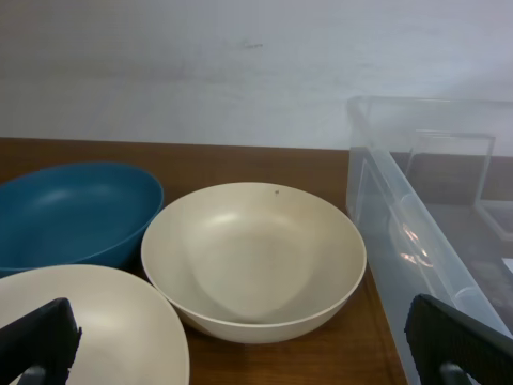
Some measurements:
Fingertips to the blue plate seen at (70, 214): how far?
15.6 inches.
How far is the white bowl seen at (252, 251) beyond where the jaws currently end, along the gripper axis?
9.3 inches.
Lateral offset, tool tip to the white bowl seen at (252, 251)?
0.3 inches to the right.
